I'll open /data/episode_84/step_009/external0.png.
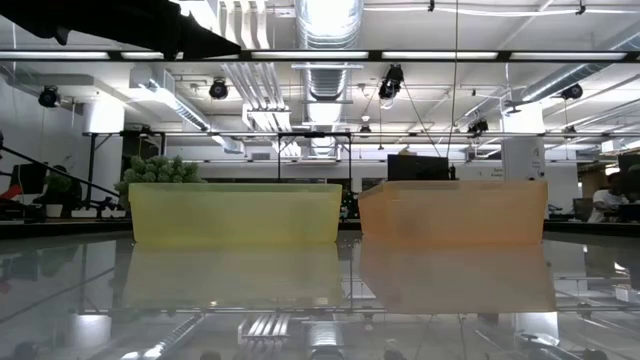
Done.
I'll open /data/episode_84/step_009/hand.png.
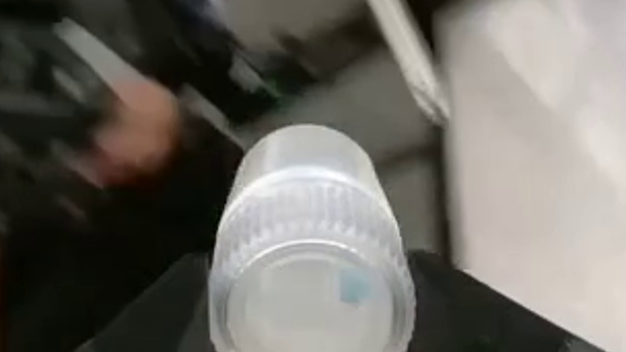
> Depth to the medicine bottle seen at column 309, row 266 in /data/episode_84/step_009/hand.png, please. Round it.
10 cm
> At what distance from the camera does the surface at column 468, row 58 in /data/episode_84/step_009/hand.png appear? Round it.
66 cm
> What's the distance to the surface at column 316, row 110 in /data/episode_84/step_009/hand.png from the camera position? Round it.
82 cm
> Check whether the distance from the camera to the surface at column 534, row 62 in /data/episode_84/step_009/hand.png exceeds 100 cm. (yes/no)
No
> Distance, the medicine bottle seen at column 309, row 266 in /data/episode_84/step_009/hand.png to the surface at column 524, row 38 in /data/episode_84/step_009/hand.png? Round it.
57 cm
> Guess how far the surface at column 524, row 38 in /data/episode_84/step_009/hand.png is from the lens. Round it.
61 cm
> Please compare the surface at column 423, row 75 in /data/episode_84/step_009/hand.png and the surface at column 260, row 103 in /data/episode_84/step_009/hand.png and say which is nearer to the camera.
The surface at column 423, row 75 in /data/episode_84/step_009/hand.png
